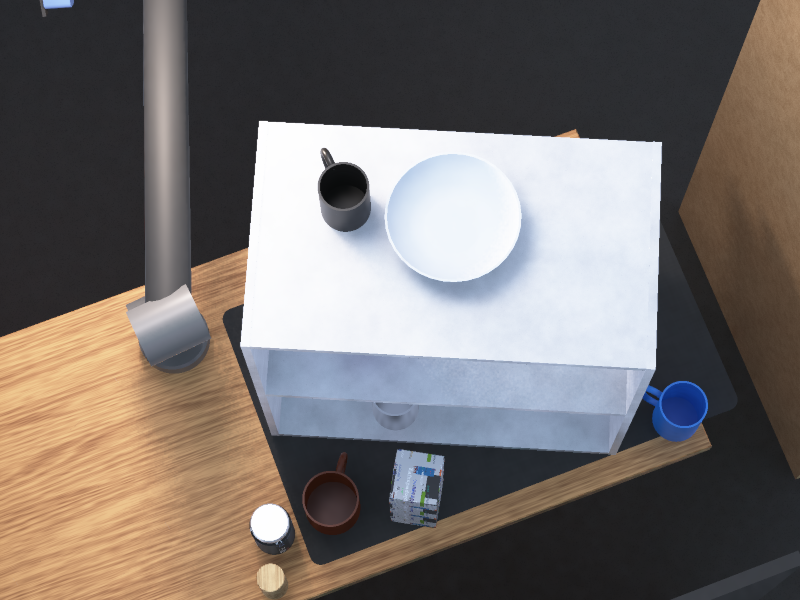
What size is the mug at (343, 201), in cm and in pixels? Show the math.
Real size ≈ 9.2 cm
Edge pixels: (341, 162), (346, 231)
Apparent size = sqrt((346 - 341)^2 + (231 - 162)^2) = 69 px
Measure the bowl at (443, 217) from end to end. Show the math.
Real size ≈ 17.2 cm
Edge pixels: (385, 217), (520, 217)
Apparent size = 520 - 385 = 135 px
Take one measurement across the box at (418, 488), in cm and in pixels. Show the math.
Real size ≈ 7.2 cm
Edge pixels: (391, 484), (441, 492)
Apparent size = sqrt((441 - 391)^2 + (492 - 484)^2) = 51 px
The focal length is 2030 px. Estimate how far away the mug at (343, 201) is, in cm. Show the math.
Depth = focal length * real size / apparent size = 2030 * 9.2 / 69 = 270.7 cm
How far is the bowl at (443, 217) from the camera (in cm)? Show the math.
Depth = focal length * real size / apparent size = 2030 * 17.2 / 135 = 258.6 cm
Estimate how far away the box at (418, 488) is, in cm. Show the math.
Depth = focal length * real size / apparent size = 2030 * 7.2 / 51 = 286.6 cm
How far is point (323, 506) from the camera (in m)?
3.074
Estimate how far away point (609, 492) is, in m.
3.848
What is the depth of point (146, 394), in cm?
312.9
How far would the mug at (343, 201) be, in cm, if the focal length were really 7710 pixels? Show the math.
Depth = focal length * real size / apparent size = 7710 * 9.2 / 69 = 1028.0 cm
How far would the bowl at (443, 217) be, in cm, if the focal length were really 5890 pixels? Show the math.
Depth = focal length * real size / apparent size = 5890 * 17.2 / 135 = 750.4 cm
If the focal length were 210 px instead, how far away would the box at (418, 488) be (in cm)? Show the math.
Depth = focal length * real size / apparent size = 210 * 7.2 / 51 = 29.6 cm
